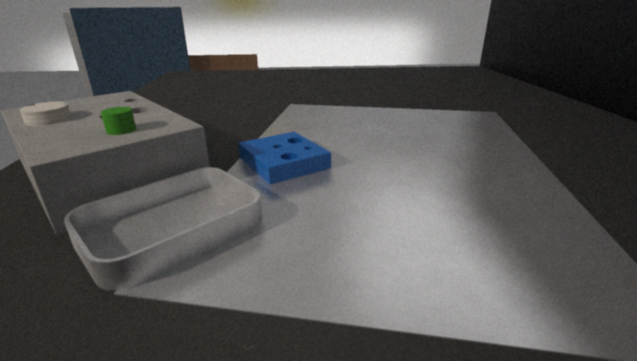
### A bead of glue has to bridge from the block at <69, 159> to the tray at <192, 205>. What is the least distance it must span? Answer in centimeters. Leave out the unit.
0.7

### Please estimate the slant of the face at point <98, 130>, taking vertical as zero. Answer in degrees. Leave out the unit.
90

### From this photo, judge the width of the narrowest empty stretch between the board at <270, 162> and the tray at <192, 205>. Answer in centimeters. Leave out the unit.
3.8

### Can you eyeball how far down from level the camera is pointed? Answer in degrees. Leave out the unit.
26

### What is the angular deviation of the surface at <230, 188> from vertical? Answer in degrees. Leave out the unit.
0

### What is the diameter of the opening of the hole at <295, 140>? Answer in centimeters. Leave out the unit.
1.8

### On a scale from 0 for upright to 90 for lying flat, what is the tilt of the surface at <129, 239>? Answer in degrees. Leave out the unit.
90

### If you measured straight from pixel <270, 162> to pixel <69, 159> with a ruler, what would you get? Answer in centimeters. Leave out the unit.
16.3

